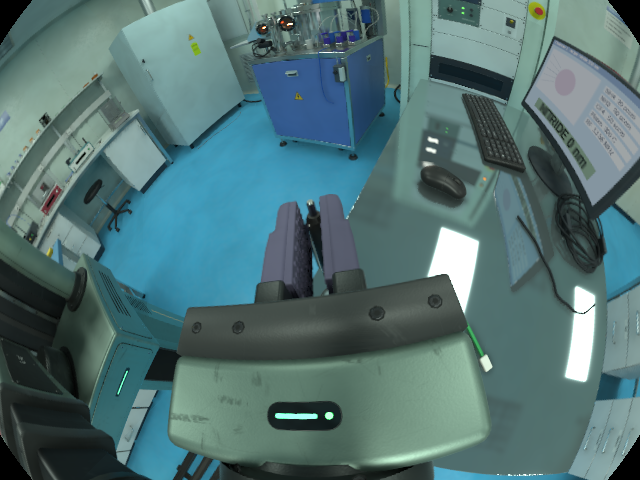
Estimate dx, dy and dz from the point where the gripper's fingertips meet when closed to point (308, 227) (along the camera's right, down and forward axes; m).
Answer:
(-0.003, 0.003, -0.009)

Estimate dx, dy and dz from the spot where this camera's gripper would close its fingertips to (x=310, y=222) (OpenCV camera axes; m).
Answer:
(-0.002, 0.000, -0.010)

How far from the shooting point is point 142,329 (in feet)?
0.834

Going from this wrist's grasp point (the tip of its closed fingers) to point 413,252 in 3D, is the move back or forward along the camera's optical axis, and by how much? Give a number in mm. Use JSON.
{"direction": "forward", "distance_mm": 245}

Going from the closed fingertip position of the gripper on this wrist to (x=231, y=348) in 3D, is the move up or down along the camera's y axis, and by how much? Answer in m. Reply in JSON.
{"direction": "down", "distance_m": 0.043}

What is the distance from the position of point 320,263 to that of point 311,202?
0.049 meters

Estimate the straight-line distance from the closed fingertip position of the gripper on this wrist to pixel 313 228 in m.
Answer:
0.009

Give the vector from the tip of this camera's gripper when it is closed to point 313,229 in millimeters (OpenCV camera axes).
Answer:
(-1, 4, -7)

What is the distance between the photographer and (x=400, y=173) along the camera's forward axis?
473 mm

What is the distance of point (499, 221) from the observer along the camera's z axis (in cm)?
37.0

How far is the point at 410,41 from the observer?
2.464ft

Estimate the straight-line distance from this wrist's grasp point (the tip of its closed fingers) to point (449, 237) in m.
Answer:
0.348

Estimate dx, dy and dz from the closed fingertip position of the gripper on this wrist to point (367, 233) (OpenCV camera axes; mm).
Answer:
(91, -2, 280)

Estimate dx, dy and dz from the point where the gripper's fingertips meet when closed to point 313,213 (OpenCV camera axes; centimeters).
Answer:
(-0.1, -0.4, -1.2)

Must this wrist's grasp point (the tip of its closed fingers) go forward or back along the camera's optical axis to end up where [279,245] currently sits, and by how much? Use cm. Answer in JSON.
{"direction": "back", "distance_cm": 3.5}

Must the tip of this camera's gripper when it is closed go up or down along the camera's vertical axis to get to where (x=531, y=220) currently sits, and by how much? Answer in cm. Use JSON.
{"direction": "up", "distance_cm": 3.5}

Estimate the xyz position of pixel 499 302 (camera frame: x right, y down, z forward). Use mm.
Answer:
(313, 109, 296)

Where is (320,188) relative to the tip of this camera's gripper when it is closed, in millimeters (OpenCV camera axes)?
(6, -355, 1441)
